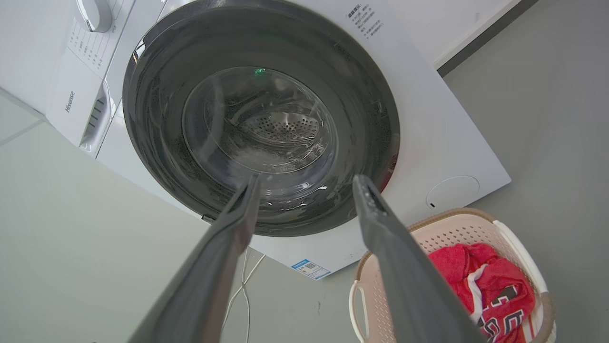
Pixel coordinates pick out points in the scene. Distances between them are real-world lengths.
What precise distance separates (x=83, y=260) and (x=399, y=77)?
1605 millimetres

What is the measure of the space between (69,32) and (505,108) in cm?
102.4

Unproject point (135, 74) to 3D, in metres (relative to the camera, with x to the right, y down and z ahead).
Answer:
(-0.264, -0.150, 0.364)

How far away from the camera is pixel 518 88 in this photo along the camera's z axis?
2.121 ft

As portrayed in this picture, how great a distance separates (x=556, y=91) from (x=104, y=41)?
999 millimetres

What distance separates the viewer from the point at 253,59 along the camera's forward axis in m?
0.34

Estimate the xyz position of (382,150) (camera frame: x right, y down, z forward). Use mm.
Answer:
(138, -32, 404)

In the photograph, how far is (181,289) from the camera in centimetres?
6.3

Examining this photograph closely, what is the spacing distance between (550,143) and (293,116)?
584mm

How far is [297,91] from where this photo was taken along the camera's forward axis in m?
0.41

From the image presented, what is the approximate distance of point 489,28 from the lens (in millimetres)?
823

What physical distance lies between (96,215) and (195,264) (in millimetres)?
1546

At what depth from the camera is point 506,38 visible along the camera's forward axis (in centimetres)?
78.5

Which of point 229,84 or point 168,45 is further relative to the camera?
point 229,84

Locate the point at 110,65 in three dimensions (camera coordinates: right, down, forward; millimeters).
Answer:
(-347, -185, 410)

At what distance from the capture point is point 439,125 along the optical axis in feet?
1.40

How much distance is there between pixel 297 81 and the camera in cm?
36.8

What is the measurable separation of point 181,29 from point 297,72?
0.17m

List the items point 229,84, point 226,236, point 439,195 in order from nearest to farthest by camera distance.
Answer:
1. point 226,236
2. point 229,84
3. point 439,195

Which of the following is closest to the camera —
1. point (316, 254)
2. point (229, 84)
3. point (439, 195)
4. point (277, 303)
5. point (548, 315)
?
point (548, 315)

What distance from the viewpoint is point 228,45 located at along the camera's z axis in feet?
1.08

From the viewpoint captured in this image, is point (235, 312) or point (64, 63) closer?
point (64, 63)

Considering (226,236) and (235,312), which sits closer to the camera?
(226,236)
